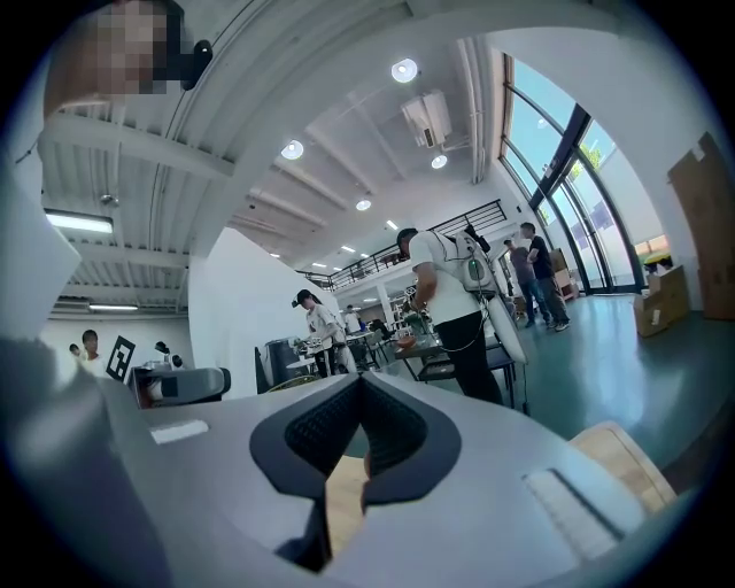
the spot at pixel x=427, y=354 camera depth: 54 inches
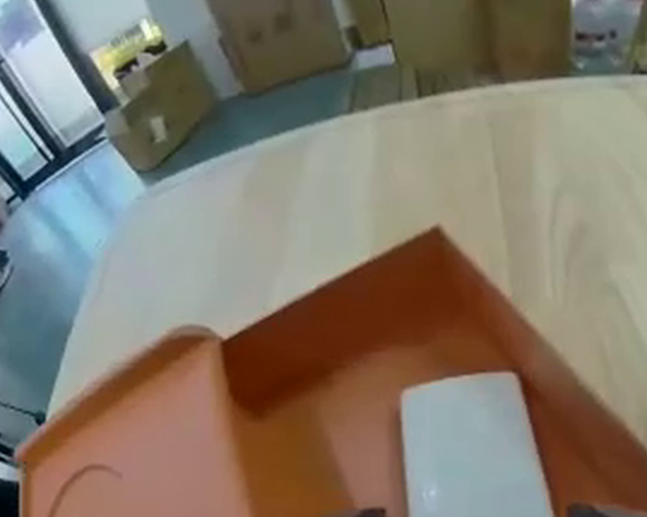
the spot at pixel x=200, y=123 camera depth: 94 inches
